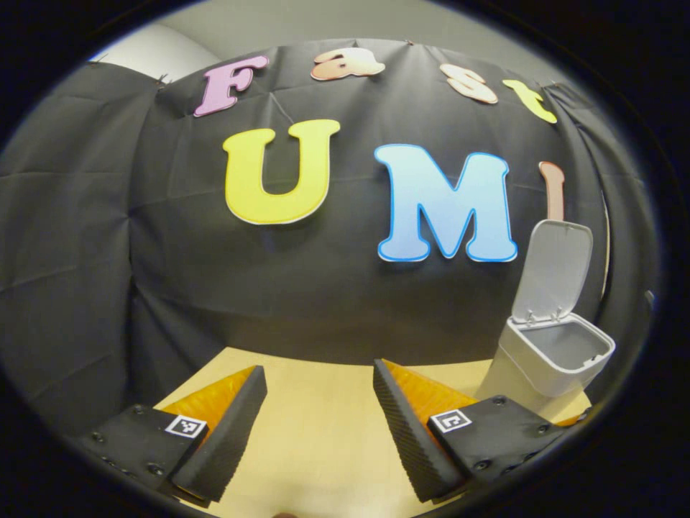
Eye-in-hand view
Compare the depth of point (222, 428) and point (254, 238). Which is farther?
point (254, 238)

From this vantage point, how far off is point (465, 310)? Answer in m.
about 0.553 meters

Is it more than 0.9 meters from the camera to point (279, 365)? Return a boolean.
false

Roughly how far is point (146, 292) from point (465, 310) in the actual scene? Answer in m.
about 1.064 meters

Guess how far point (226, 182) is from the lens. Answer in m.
about 0.550 meters

